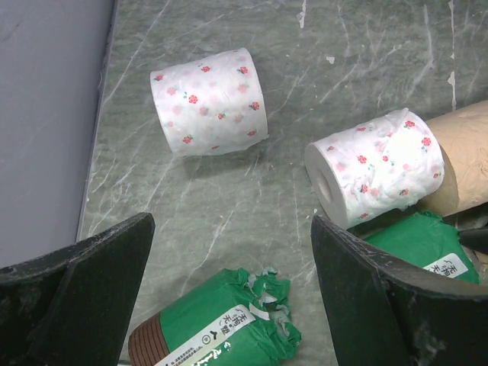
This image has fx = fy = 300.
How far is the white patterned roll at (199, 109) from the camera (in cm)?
32.0
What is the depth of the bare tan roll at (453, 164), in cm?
34.8
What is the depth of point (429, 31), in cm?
43.9
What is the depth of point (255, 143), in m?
0.378
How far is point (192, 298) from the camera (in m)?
0.310
